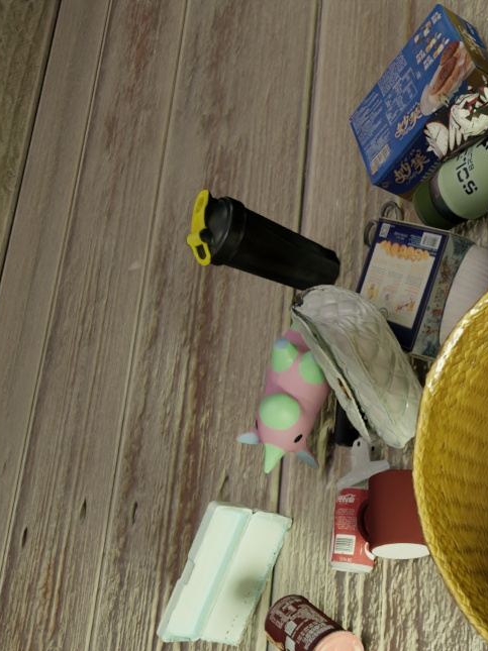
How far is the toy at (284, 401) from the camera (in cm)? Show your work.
Edge pixels: (311, 351), (264, 473)
Actual span ≈ 17.6 cm
Span in the image = √((311 - 264)² + (473 - 351)²) = 131 px
Focal length ≈ 930 px
Distance = focal length × actual span / span in the image = 930 × 17.6 / 131 = 124.9 cm
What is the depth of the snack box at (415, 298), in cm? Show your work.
Edge pixels: (443, 230), (413, 357)
Actual span ≈ 15.3 cm
Span in the image = √((443 - 413)² + (357 - 230)²) = 130 px
Distance = focal length × actual span / span in the image = 930 × 15.3 / 130 = 109.5 cm
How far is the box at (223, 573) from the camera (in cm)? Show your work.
Edge pixels: (250, 508), (195, 641)
Actual span ≈ 19.2 cm
Span in the image = √((250 - 195)² + (641 - 508)²) = 144 px
Distance = focal length × actual span / span in the image = 930 × 19.2 / 144 = 124.0 cm
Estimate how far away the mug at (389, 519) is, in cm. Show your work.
Edge pixels: (394, 469), (394, 559)
Actual span ≈ 10.2 cm
Span in the image = 559 - 469 = 90 px
Distance = focal length × actual span / span in the image = 930 × 10.2 / 90 = 105.4 cm
